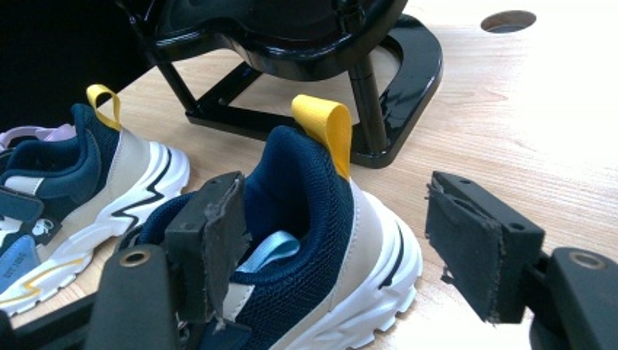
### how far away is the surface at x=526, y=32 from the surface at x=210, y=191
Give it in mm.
Taking depth into account, the surface at x=210, y=191 and the surface at x=526, y=32 are 353 mm apart.

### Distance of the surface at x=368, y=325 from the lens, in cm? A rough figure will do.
From where the picture was taken, the surface at x=368, y=325 is about 16 cm away.

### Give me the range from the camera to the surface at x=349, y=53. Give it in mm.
Looking through the camera, the surface at x=349, y=53 is about 180 mm away.

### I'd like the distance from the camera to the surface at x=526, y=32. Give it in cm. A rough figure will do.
The camera is separated from the surface at x=526, y=32 by 30 cm.

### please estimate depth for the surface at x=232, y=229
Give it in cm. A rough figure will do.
Measured from the camera, the surface at x=232, y=229 is 9 cm away.

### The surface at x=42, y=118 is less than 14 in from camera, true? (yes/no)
No.

